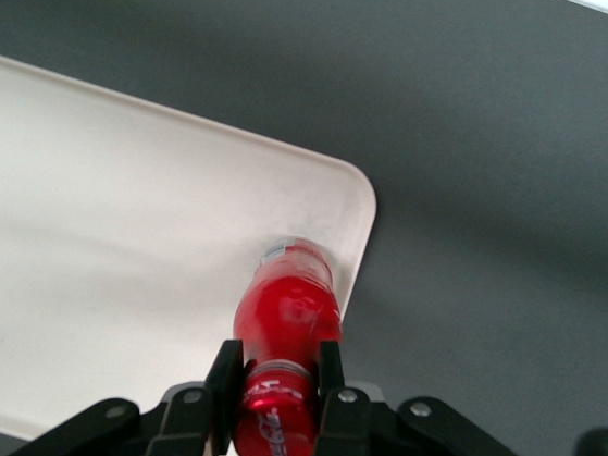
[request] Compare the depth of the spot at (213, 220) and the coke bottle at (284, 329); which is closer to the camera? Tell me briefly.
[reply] The coke bottle at (284, 329), by the look of it.
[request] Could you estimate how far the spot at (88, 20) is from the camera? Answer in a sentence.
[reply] The spot at (88, 20) sits about 310 millimeters away.
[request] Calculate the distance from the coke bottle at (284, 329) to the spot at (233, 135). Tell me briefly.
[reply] Around 200 millimeters.
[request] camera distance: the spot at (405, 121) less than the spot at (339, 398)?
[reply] No.
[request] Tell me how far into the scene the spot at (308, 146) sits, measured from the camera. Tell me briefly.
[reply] Somewhere near 320 millimeters.
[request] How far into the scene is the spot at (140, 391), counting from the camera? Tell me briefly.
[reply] 325 millimeters or so.
